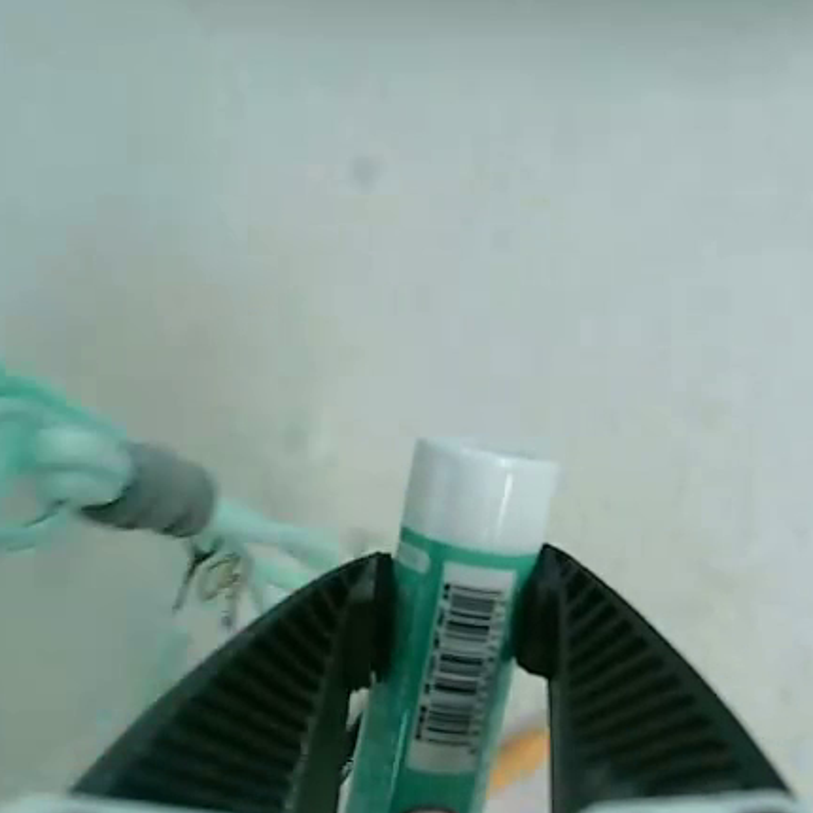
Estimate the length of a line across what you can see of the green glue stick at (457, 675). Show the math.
Physical size ≈ 1.9 cm
Opposite edges: (390, 662), (510, 686)
Apparent size = √((510 - 390)² + (686 - 662)²) = 122 px
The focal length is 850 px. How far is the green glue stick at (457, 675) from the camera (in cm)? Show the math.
Depth = focal length · physical size / apparent size = 850 · 1.9 / 122 = 13.2 cm
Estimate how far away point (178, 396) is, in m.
0.343
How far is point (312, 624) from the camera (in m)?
0.117
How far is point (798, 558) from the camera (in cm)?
31.1
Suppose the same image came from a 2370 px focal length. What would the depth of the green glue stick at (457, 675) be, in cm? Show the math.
Depth = focal length · physical size / apparent size = 2370 · 1.9 / 122 = 36.9 cm
